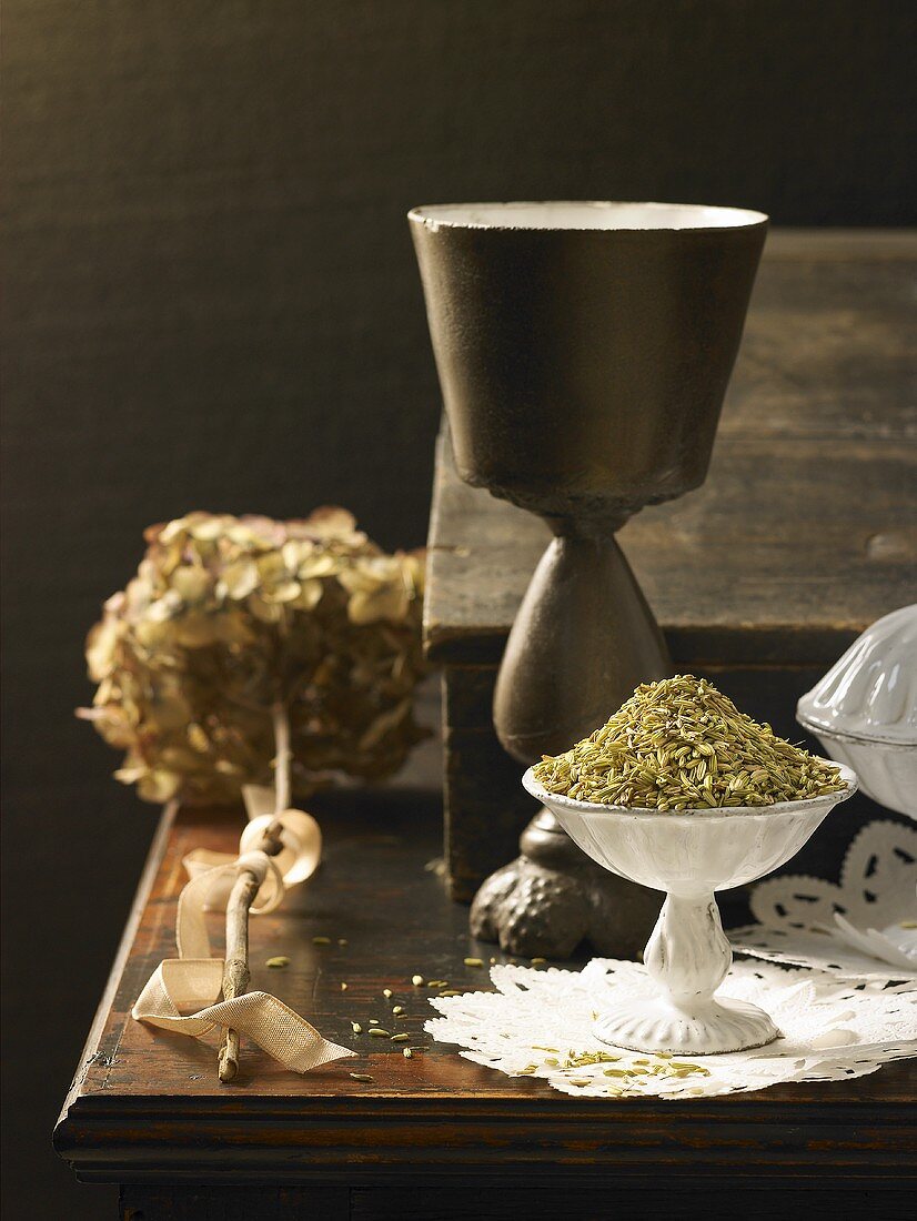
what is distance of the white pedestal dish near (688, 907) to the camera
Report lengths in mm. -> about 767 millimeters
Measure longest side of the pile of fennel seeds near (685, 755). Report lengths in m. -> about 0.090 meters
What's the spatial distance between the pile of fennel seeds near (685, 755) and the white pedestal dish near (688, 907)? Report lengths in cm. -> about 5.4 centimeters
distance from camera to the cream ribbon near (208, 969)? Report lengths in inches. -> about 32.2 inches
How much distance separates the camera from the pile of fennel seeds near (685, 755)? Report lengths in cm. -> about 74.5 centimeters
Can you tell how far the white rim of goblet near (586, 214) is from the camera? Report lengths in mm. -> about 905 millimeters
